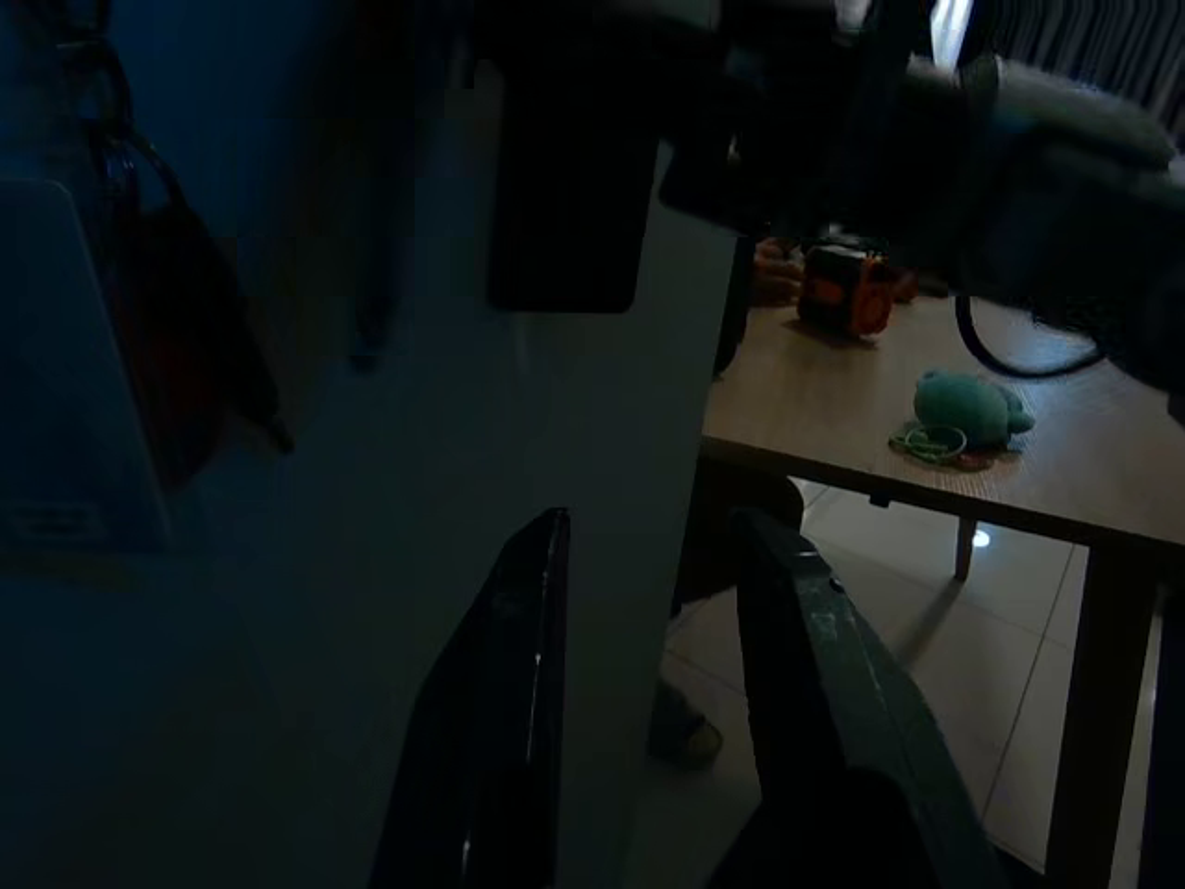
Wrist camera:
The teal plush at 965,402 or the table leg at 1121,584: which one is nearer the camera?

the table leg

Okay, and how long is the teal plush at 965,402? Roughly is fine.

about 8 centimetres

